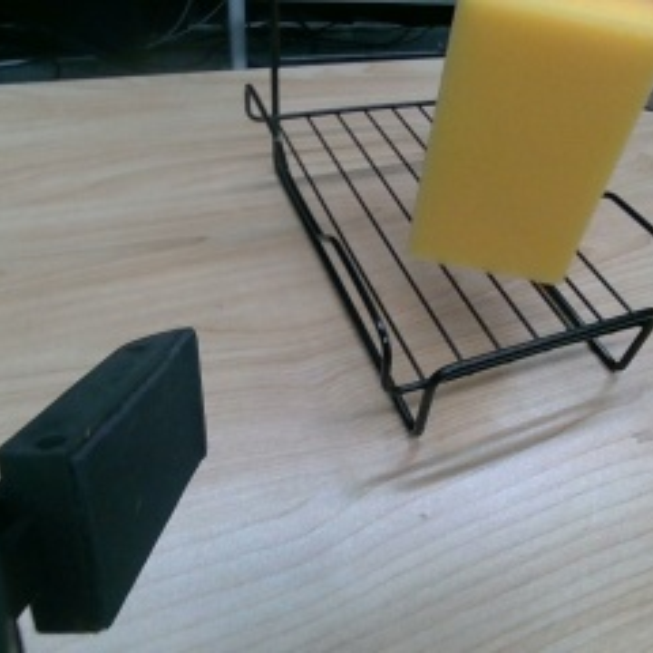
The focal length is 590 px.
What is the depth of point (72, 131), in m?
0.349
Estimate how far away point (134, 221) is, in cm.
30.5
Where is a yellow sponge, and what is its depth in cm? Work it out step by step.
Pixel: (537, 131)
Edges: (437, 109), (624, 147)
Size in pixels = √((624 − 437)² + (147 − 109)²) = 191 px
Real size ≈ 6.7 cm
Depth = focal length × real size ÷ size in pixels = 590 × 6.7 ÷ 191 = 20.7 cm
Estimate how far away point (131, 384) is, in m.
0.079
